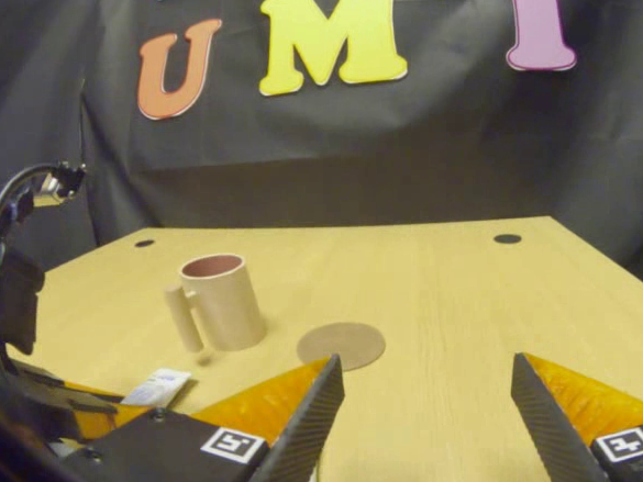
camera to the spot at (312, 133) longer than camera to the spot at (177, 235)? No.
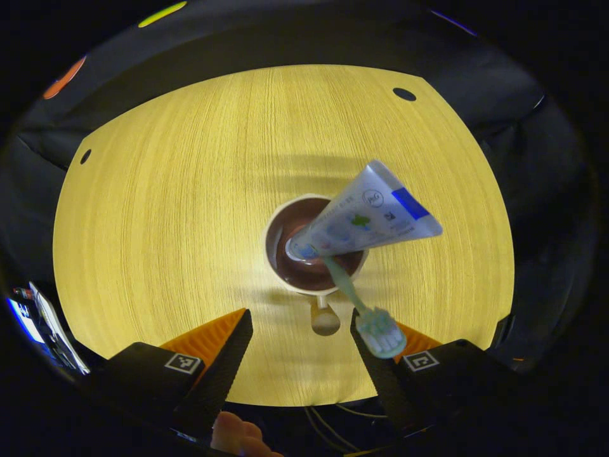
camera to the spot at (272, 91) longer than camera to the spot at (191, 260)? Yes.
